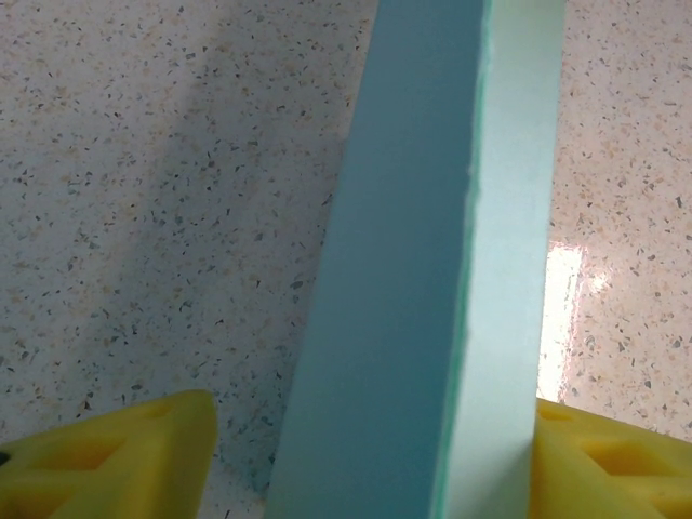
Is the paper box located at column 422, row 271 positioned to the left or right of the gripper in this frame?
A: left
B: right
Answer: B
up/down in my cam frame to face the paper box located at column 422, row 271
A: up
B: down
Answer: A
